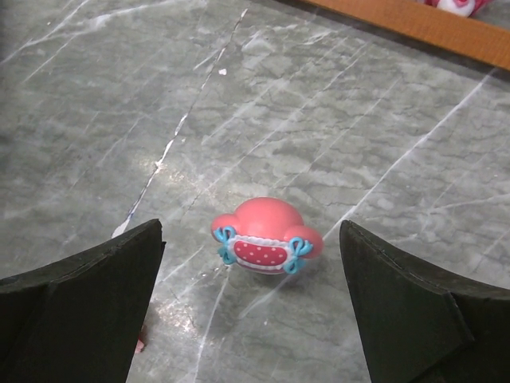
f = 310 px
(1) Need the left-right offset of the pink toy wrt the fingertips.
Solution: 0.008 m right
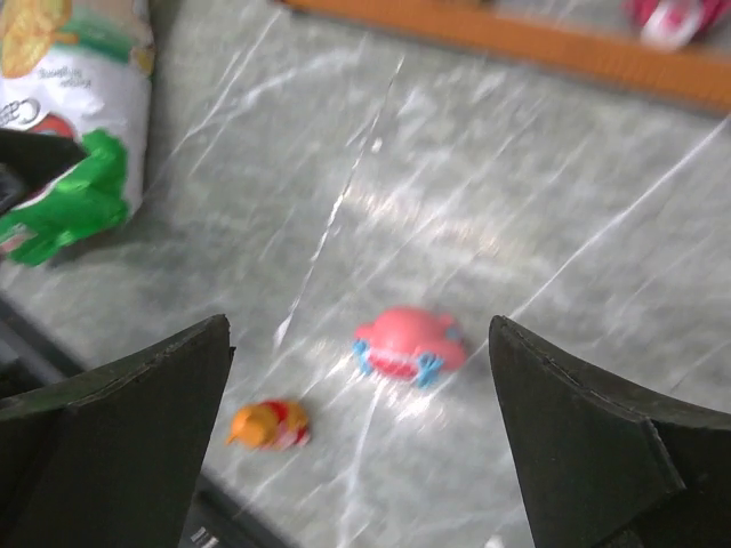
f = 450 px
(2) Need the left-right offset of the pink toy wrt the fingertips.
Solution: 0.020 m right
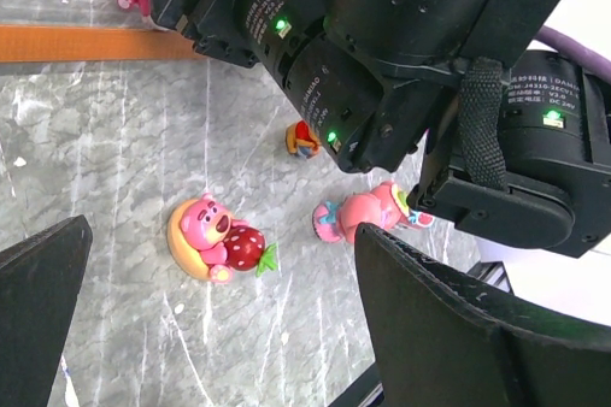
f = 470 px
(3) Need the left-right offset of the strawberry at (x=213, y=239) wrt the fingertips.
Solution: 0.012 m left
